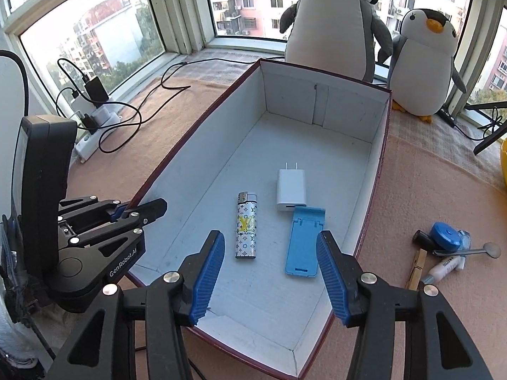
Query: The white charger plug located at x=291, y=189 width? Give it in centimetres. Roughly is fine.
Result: The white charger plug located at x=291, y=189: about 3cm.
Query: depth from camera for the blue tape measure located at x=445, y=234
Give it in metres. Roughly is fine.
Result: 0.20m or so.
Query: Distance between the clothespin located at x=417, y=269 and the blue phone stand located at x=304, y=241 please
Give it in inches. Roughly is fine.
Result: Close to 6in.
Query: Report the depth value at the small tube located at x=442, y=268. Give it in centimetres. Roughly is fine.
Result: Somewhere near 19cm.
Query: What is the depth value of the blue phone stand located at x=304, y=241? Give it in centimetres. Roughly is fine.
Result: 24cm from the camera.
